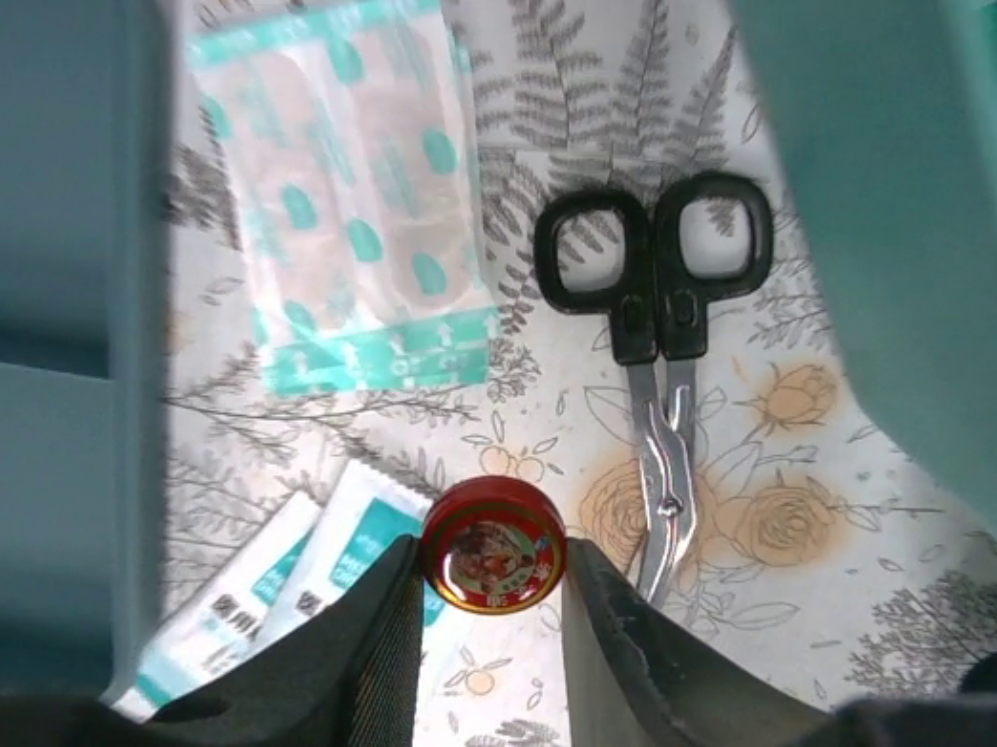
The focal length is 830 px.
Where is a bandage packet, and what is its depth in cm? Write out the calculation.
Position in the image: (331, 83)
Endpoints: (239, 229), (476, 177)
Span in pixels = √((476 - 239)² + (229 - 177)²) = 243 px
Real span ≈ 6.6 cm
Distance from the camera = focal length · real span / span in pixels = 830 · 6.6 / 243 = 22.5 cm
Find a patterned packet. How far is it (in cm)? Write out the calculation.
Position in the image: (201, 642)
Endpoints: (200, 590), (250, 640)
Span in pixels = √((250 - 200)² + (640 - 590)²) = 71 px
Real span ≈ 2.3 cm
Distance from the camera = focal length · real span / span in pixels = 830 · 2.3 / 71 = 26.9 cm
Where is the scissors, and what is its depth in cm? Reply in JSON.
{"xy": [656, 298], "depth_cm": 22.1}
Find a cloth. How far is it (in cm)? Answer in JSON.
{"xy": [852, 589], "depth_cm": 25.0}
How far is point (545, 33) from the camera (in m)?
0.205
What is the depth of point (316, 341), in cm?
23.1
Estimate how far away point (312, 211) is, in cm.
22.0
